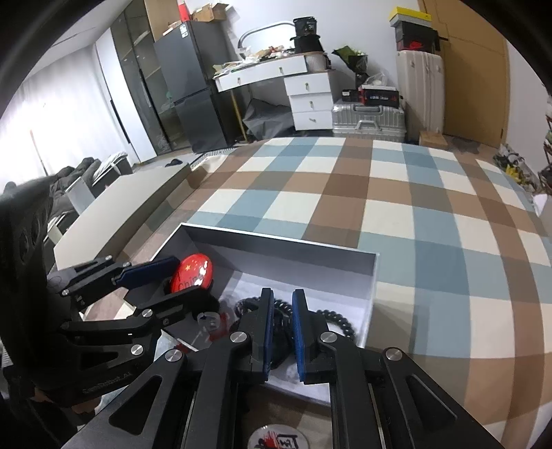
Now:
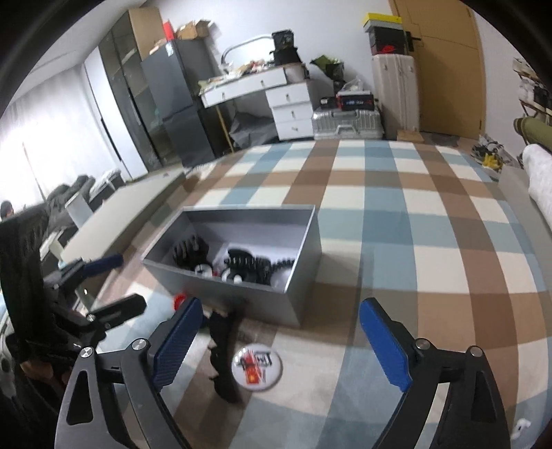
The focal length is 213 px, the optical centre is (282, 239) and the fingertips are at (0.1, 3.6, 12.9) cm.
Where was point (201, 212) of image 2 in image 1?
[207, 231]
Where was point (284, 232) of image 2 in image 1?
[331, 277]
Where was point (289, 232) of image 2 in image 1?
[338, 277]
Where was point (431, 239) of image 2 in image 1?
[487, 287]
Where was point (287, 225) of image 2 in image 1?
[336, 268]
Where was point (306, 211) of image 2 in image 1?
[366, 255]
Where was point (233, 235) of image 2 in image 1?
[252, 266]
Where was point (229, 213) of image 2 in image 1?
[249, 240]
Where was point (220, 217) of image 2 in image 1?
[235, 242]
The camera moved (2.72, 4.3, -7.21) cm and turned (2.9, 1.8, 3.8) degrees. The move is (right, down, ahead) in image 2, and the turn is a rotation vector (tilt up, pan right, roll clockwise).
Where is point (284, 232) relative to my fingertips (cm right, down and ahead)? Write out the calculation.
Match in image 1: (331, 277)
Lens distortion: small
With the camera's turn undone = (331, 277) rotated by (-2.9, -1.8, -3.8) degrees = (327, 285)
Parallax in y = 285 − 232 = 53 px
Pixels from centre = 285 − 239 = 46 px
Depth = (focal length × move down − pixels from centre × move ahead) / parallax = (213 × 4.3 − 46 × (-7.21)) / 53 = (915.9 − (-331.66)) / 53 = 1247.56 / 53 = 23.5 cm
Right of the camera = (x − centre x) × depth / focal length = (284 − 282) × 23.5 / 213 = 0.2 cm
Down from the camera = (y − centre y) × depth / focal length = (232 − 239) × 23.5 / 213 = -0.8 cm
From the fingertips = (right, down, depth) − fingertips = (0.2, -0.8, 23.5) − (0.1, 3.6, 12.9) = (0.1, -4.4, 10.6) cm
Would closing now pinch that exact spot? no
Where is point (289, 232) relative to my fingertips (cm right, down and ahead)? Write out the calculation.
Match in image 1: (338, 277)
Lens distortion: small
With the camera's turn undone = (338, 277) rotated by (-2.9, -1.8, -3.8) degrees = (334, 284)
Parallax in y = 284 − 232 = 52 px
Pixels from centre = 284 − 239 = 45 px
Depth = (focal length × move down − pixels from centre × move ahead) / parallax = (213 × 4.3 − 45 × (-7.21)) / 52 = (915.9 − (-324.45)) / 52 = 1240.35 / 52 = 23.9 cm
Right of the camera = (x − centre x) × depth / focal length = (289 − 282) × 23.9 / 213 = 0.8 cm
Down from the camera = (y − centre y) × depth / focal length = (232 − 239) × 23.9 / 213 = -0.8 cm
From the fingertips = (right, down, depth) − fingertips = (0.8, -0.8, 23.9) − (0.1, 3.6, 12.9) = (0.7, -4.4, 11.0) cm
Would closing now pinch that exact spot? no
